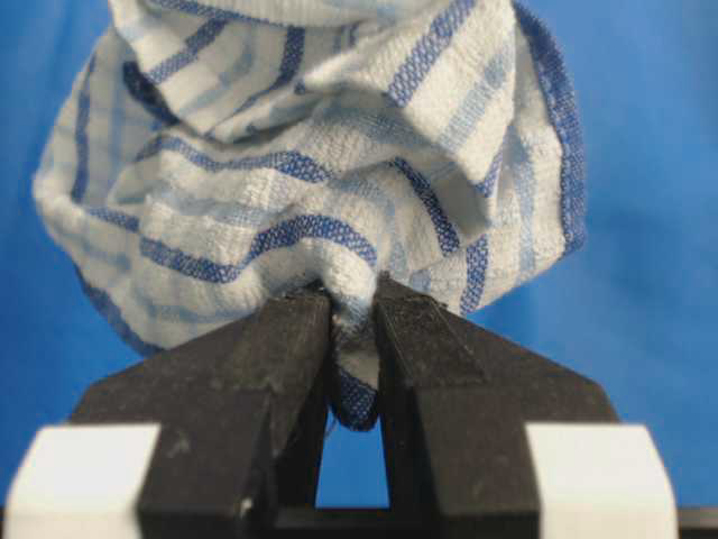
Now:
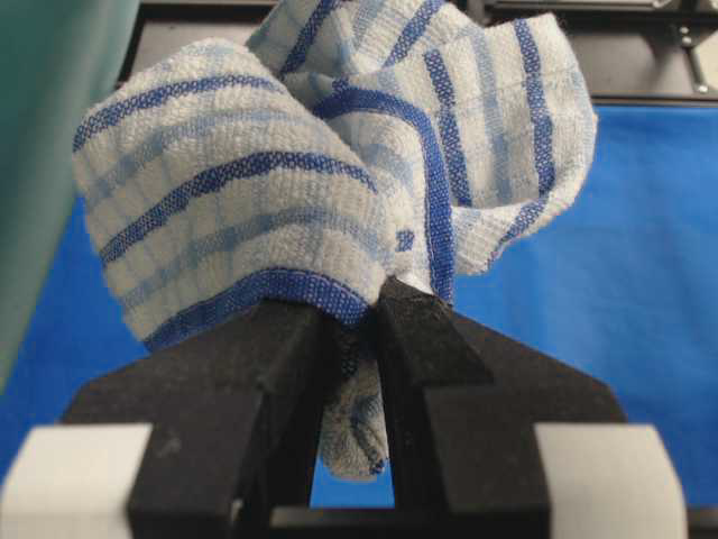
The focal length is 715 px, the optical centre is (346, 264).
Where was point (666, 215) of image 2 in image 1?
out of view
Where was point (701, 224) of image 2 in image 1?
out of view
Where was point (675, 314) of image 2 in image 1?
[683, 90]
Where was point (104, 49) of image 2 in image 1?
out of view
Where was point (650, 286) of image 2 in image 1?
[651, 55]
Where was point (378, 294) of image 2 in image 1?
moved
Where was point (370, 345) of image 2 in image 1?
moved
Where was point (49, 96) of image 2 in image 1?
out of view
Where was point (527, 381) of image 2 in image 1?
on the gripper
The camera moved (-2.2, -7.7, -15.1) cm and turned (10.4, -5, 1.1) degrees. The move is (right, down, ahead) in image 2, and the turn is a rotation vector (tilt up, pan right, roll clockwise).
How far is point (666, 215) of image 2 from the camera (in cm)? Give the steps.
Match in image 1: out of view, so can't triangulate
Depth by eye ≈ 67.4 cm
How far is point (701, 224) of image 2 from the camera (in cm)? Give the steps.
Match in image 1: out of view, so can't triangulate
Depth by eye ≈ 66.5 cm
